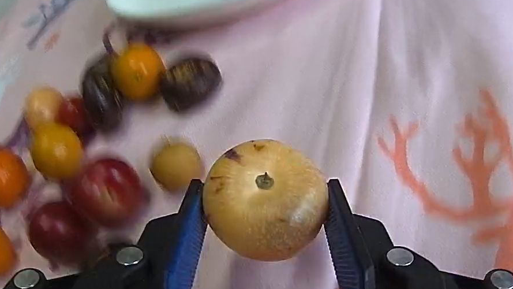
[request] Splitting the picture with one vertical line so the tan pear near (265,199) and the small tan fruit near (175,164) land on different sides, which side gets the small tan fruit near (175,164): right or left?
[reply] left
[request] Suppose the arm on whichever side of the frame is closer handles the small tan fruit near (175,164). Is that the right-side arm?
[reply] no
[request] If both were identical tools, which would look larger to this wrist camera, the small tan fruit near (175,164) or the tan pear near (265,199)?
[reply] the tan pear
